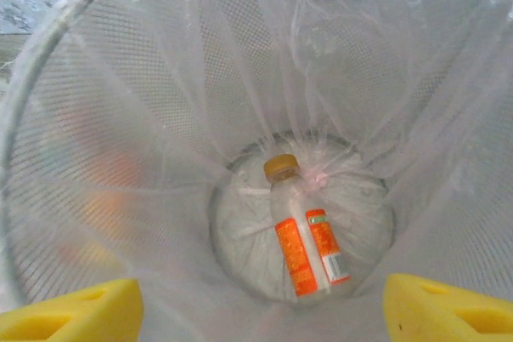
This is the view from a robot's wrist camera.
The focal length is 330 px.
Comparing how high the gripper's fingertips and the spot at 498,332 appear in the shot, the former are higher.
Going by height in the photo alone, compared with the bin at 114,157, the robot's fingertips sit lower.
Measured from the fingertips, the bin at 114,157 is 15 cm away.
